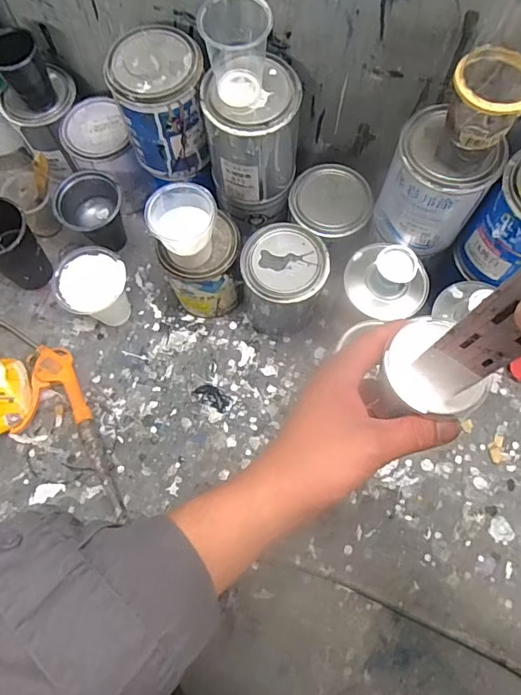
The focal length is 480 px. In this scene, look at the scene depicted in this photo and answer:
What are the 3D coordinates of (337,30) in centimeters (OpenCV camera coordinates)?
(8.0, -33.0, 50.4)

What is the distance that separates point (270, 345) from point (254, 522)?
44.9 centimetres

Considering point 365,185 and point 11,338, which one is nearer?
point 365,185

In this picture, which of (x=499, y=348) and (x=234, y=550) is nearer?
(x=499, y=348)

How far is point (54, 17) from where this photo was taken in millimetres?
647

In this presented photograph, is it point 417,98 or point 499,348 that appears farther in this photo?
point 417,98

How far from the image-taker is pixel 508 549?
24.55 inches

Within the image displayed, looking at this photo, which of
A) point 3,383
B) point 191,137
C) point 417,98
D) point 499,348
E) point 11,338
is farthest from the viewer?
point 11,338

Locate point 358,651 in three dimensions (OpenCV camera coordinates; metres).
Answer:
(0.119, 0.370, 0.588)

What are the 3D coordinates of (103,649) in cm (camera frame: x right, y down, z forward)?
(-7.7, 14.8, 23.8)

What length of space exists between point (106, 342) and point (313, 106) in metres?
0.429

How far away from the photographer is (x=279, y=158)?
570 mm

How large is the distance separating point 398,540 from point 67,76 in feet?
2.608

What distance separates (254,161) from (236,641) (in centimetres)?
57.6

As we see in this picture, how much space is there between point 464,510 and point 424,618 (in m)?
0.142

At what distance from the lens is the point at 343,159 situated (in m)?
0.662

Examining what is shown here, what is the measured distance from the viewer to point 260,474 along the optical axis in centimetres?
28.2

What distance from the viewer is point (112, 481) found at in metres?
0.642

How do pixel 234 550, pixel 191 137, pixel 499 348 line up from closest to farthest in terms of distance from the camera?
1. pixel 499 348
2. pixel 234 550
3. pixel 191 137

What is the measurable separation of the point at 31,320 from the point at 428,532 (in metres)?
0.637

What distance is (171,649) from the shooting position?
10.10 inches

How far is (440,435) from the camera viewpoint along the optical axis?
0.296 meters

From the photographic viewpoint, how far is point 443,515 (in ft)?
2.078
